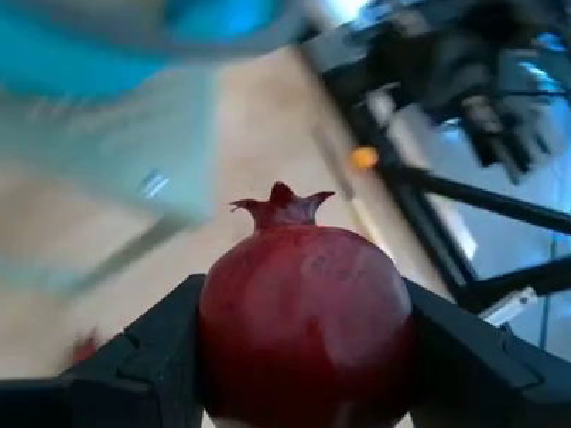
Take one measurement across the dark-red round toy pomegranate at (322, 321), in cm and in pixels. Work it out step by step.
Real span ≈ 4.2 cm
Edge pixels: (198, 321), (419, 321)
Span in pixels = 419 - 198 = 221 px
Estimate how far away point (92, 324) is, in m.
0.323
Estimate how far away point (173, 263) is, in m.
0.386
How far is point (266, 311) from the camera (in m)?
0.080
